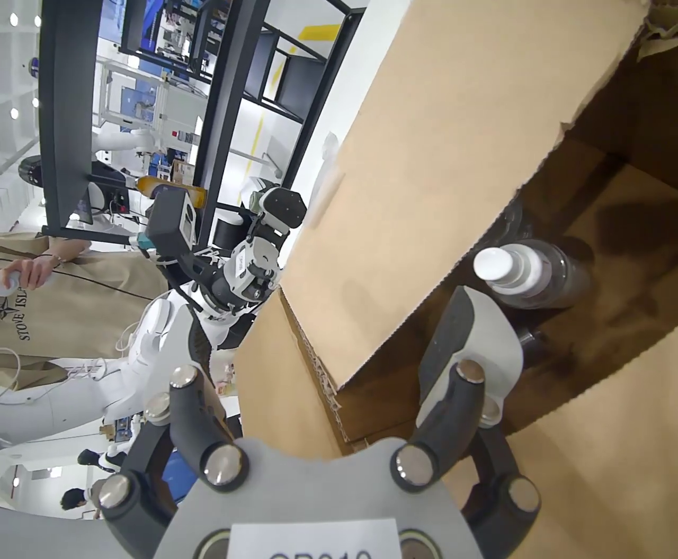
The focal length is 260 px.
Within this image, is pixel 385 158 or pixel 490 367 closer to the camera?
pixel 490 367

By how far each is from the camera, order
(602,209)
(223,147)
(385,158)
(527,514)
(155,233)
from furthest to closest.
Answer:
(223,147) → (155,233) → (602,209) → (385,158) → (527,514)

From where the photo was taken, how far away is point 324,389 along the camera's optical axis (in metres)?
0.183

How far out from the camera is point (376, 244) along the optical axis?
5.62 inches

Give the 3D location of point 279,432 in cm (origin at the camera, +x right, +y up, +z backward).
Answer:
(-4.0, -11.7, -20.2)

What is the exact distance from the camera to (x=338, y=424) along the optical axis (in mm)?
170

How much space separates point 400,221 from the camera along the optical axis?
0.430 feet

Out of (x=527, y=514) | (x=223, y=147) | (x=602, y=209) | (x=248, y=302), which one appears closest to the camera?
(x=527, y=514)

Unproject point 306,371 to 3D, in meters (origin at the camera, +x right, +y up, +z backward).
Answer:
(-0.018, -0.067, -0.194)

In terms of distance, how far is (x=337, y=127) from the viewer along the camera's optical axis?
0.470 m

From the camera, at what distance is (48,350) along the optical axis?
2.163 feet

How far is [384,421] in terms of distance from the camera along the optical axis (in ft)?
0.592

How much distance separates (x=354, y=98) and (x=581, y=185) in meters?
0.384

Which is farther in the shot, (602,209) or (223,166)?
(223,166)

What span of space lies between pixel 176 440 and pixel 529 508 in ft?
0.296

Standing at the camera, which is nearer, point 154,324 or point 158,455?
point 158,455

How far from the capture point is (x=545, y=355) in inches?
7.63

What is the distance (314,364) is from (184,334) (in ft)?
0.384

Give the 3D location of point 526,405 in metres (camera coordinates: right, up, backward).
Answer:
(0.161, -0.099, -0.203)

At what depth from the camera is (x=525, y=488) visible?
2.49 inches

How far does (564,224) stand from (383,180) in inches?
6.35

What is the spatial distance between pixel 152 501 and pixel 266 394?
6.78 inches

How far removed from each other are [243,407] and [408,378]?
0.162m
